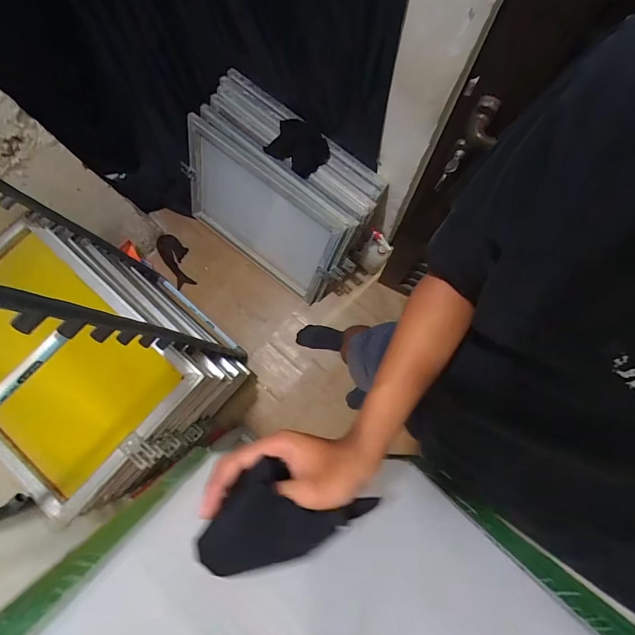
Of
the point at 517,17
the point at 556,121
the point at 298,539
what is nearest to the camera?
the point at 556,121

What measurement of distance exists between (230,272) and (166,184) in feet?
1.467

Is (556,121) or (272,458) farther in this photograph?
(272,458)

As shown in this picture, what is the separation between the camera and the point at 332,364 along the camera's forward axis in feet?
4.835

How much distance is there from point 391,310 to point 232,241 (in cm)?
75.9

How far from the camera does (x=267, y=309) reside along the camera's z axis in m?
1.547

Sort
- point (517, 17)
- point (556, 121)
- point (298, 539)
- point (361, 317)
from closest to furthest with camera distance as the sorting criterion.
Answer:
point (556, 121) → point (298, 539) → point (517, 17) → point (361, 317)

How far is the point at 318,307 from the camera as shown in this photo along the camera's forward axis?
4.928 ft

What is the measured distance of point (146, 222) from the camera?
1.409 meters

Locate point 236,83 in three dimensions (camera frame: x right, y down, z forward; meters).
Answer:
(-0.269, -0.776, 1.178)

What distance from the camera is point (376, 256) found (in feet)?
4.723

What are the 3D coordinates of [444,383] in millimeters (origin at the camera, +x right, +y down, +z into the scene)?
(158, 82, 441)

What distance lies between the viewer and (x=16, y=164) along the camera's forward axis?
903mm

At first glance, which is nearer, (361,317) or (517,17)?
(517,17)

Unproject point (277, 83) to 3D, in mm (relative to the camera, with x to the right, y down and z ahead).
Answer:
(-124, -730, 1104)

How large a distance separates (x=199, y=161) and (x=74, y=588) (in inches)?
52.01

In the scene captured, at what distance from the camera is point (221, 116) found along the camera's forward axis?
45.59 inches

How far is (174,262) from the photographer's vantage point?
1534mm

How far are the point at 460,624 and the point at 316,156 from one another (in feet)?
4.232

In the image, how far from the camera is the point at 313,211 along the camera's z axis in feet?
3.700

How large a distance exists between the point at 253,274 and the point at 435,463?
1.171m

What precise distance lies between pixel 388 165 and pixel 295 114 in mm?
346

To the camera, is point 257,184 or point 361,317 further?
point 361,317
